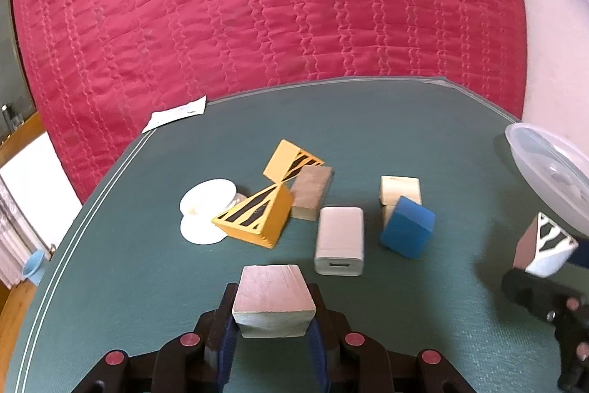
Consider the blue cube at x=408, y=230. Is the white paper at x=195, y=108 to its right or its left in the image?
left
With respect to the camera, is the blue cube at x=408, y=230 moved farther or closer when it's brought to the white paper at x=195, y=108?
farther
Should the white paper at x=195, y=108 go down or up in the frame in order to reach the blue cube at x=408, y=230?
down
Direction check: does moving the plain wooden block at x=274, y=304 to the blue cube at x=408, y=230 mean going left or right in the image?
right
